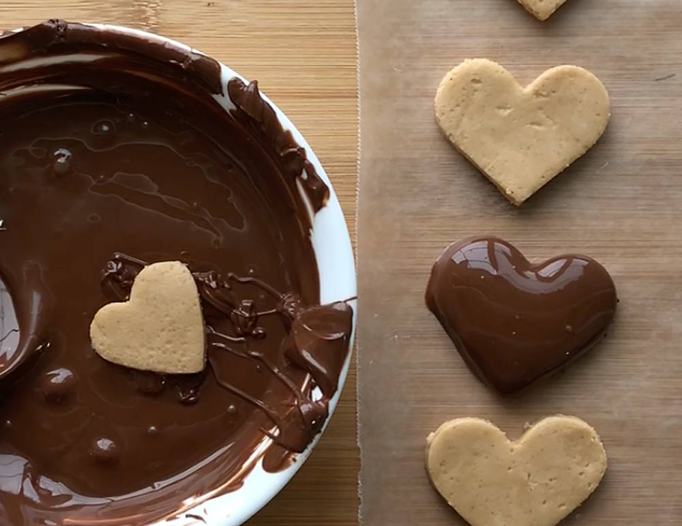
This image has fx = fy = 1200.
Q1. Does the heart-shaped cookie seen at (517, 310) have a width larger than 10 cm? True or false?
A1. false

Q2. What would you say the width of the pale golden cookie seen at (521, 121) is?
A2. about 5.4 cm

